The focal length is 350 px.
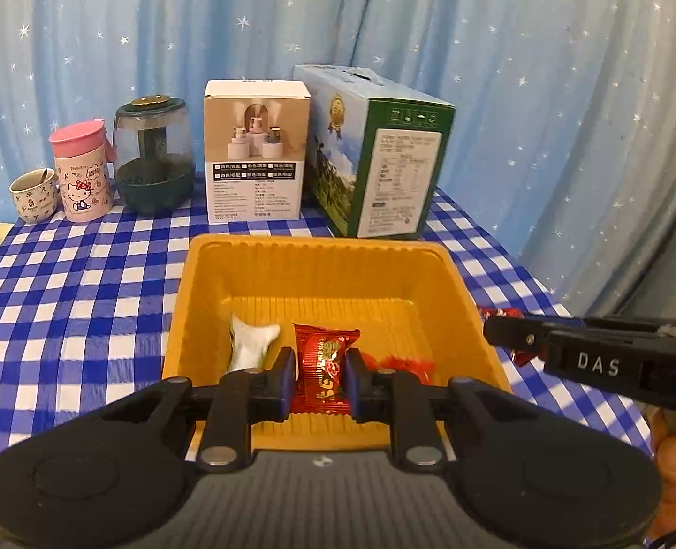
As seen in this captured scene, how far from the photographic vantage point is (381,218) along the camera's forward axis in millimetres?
453

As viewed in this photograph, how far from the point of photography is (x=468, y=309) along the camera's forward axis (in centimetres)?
32.0

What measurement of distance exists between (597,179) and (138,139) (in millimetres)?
1075

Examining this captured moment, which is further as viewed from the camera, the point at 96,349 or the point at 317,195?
the point at 317,195

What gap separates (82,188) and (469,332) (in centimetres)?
53.2

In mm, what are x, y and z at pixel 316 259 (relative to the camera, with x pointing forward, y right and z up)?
(358, -22, 15)

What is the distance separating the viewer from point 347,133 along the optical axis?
394 mm

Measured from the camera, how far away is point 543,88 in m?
0.639

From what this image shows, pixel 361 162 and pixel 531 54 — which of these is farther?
pixel 531 54

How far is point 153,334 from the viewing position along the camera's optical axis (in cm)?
31.2

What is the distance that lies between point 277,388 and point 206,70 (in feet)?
2.378

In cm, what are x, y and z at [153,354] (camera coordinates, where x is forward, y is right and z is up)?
(29.6, -17.5, -7.8)

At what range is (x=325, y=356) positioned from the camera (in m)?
0.142

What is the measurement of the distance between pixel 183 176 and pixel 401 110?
31.0cm

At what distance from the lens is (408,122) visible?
0.372 metres

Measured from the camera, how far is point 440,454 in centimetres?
6.0

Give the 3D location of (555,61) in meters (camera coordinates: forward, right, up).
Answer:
(0.592, 0.522, 0.497)

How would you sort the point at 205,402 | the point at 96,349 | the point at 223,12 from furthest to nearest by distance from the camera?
the point at 223,12
the point at 96,349
the point at 205,402

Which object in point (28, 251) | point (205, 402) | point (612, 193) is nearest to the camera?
point (205, 402)

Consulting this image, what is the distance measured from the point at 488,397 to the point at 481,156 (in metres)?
0.817

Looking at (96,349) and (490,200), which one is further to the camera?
(490,200)

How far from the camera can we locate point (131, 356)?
11.30 inches

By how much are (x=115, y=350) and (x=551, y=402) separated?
46.4 centimetres
